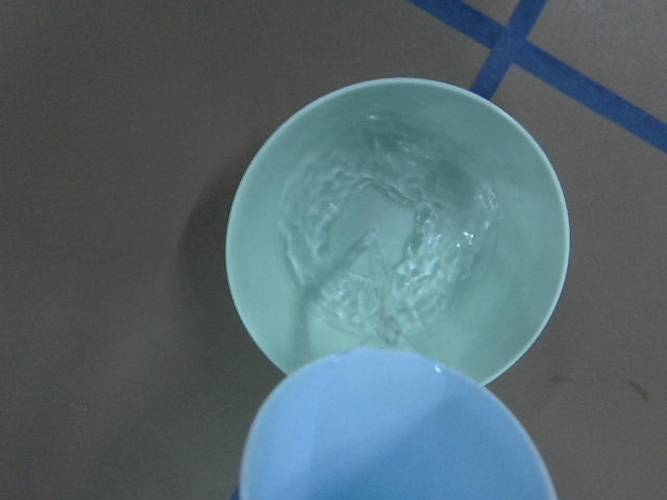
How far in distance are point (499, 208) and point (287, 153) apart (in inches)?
3.51

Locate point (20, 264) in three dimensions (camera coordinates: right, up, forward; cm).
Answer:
(-14.2, -0.7, 21.7)

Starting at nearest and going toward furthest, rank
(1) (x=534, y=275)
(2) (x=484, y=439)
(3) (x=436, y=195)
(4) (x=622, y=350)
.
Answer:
(2) (x=484, y=439), (1) (x=534, y=275), (3) (x=436, y=195), (4) (x=622, y=350)

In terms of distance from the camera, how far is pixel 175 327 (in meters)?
0.224

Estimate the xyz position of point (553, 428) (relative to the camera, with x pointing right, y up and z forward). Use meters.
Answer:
(0.108, -0.089, 0.236)

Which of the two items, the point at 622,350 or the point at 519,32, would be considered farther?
the point at 622,350

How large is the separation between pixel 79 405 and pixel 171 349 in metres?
0.057

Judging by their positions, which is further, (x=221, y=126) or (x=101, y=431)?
(x=101, y=431)

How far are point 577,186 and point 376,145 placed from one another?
0.090 metres

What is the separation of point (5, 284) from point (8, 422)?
73mm

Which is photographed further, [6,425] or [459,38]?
[6,425]

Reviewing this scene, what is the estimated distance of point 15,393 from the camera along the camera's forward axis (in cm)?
23.4

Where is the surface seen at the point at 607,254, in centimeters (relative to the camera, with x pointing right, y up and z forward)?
(12.2, -0.3, 21.4)

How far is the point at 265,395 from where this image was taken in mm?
232

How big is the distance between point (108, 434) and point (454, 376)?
0.596 ft

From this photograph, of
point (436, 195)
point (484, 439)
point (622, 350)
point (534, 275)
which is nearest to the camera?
point (484, 439)

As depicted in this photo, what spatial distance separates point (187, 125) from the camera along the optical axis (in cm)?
20.2

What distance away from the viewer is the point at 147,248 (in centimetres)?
21.5

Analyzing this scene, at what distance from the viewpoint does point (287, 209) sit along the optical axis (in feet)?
0.656

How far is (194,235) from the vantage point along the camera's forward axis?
0.701ft

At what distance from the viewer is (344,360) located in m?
0.147

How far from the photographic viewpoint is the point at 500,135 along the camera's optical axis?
167mm

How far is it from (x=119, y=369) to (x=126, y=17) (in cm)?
15.6
